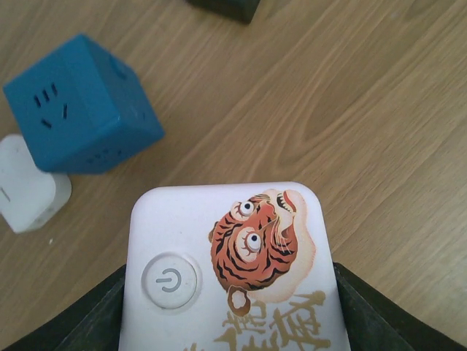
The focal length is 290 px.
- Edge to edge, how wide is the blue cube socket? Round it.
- About 8 cm
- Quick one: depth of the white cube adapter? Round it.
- About 21 cm
